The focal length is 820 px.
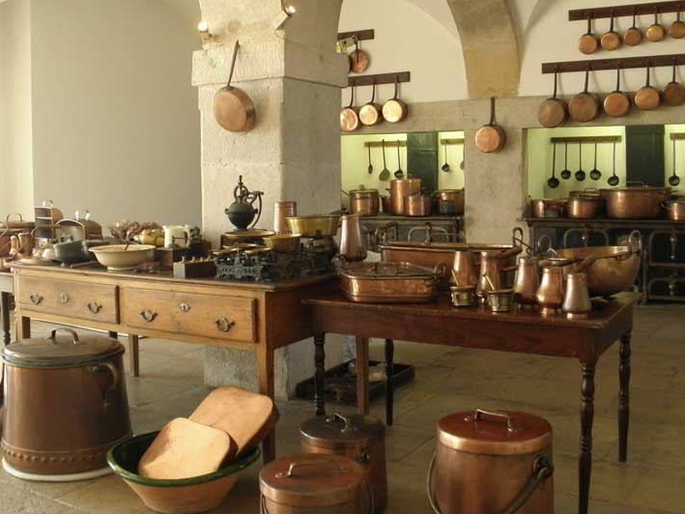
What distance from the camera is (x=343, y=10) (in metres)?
10.5

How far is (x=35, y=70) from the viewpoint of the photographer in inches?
350

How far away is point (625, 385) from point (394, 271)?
1169 millimetres

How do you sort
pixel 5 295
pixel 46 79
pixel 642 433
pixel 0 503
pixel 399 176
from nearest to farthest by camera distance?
pixel 0 503 < pixel 642 433 < pixel 5 295 < pixel 46 79 < pixel 399 176

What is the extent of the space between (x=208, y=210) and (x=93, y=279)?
3.78 feet

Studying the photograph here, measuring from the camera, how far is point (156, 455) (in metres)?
3.46

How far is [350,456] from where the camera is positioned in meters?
3.12

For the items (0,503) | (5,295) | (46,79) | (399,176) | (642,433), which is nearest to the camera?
(0,503)

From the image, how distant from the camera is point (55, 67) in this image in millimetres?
9135

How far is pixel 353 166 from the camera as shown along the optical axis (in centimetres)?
1138

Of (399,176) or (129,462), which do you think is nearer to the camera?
(129,462)

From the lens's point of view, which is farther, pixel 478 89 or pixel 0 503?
pixel 478 89

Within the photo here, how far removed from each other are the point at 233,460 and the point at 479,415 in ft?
3.51

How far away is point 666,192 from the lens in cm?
876

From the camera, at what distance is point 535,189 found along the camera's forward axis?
396 inches

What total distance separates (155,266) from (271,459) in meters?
1.26

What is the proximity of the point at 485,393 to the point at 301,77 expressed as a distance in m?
2.26

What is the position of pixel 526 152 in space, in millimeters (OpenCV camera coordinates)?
(2139, -1222, 9636)

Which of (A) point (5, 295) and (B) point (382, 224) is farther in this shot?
(B) point (382, 224)

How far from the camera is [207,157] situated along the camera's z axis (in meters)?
5.24

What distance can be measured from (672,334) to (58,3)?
23.8ft

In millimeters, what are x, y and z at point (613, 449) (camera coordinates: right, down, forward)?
(1344, 955, 4094)

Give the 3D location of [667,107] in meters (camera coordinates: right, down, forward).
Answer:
(3.41, -1.57, 8.72)
